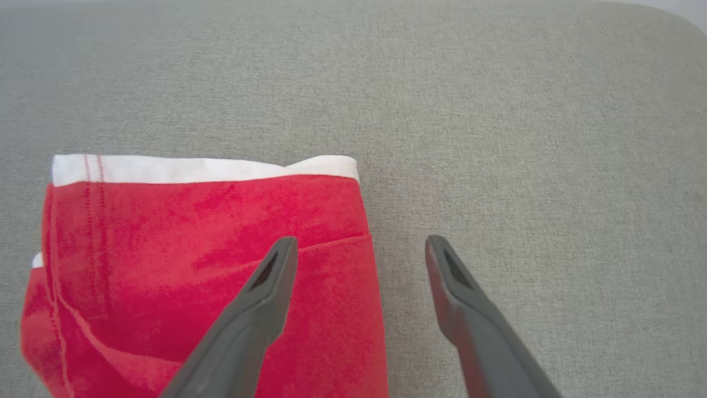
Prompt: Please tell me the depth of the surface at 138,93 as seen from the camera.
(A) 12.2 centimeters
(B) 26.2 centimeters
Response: B

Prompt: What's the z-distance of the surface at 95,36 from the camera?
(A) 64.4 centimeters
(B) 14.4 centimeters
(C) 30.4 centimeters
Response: C

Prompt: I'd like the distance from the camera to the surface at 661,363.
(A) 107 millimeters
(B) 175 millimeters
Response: B

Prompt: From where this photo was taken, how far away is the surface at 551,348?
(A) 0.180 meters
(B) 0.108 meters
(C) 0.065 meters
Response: A

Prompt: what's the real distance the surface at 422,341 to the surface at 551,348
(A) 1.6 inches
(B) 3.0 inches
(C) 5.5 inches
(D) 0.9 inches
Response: B

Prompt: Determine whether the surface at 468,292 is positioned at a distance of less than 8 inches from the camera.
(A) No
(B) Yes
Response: B

